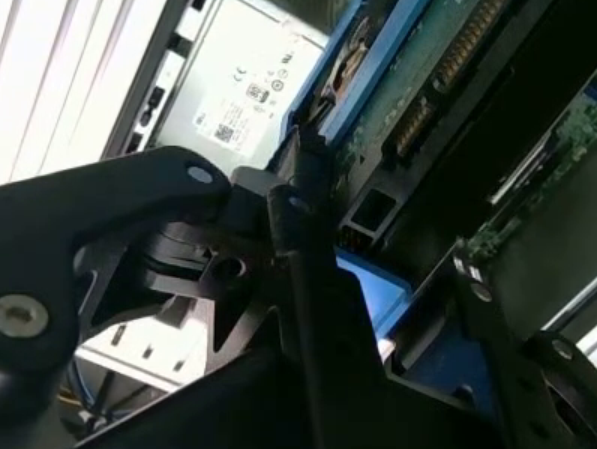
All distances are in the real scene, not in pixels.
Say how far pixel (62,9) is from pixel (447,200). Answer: 471 mm
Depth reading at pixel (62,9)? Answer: 500 mm
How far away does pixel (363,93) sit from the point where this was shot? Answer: 143 mm
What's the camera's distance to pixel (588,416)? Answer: 105 mm
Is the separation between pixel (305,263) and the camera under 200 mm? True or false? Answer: True
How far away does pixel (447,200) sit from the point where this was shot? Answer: 126 mm
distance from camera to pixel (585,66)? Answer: 110 mm
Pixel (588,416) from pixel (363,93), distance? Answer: 85 mm
